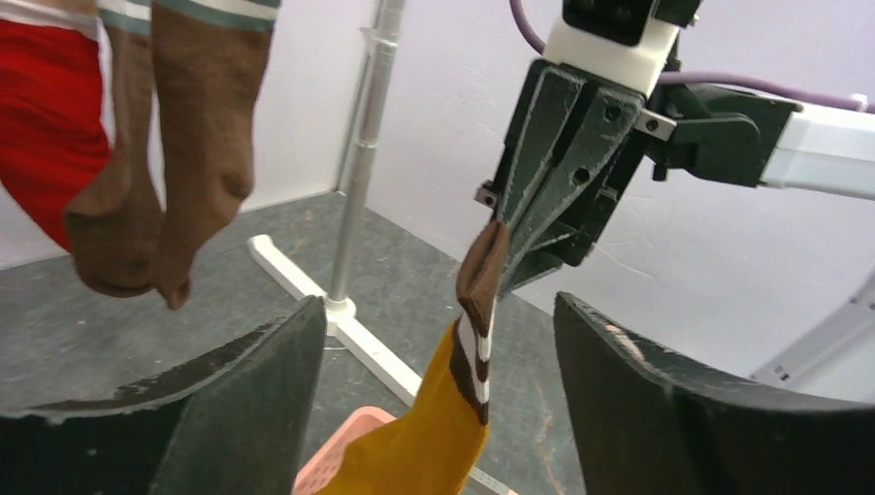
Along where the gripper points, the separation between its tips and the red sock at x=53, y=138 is 0.203 m.
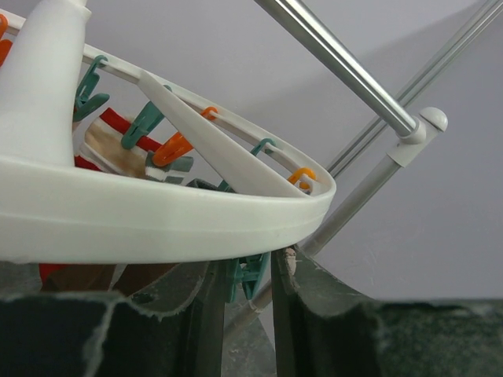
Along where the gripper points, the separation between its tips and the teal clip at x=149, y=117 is 0.179 m.
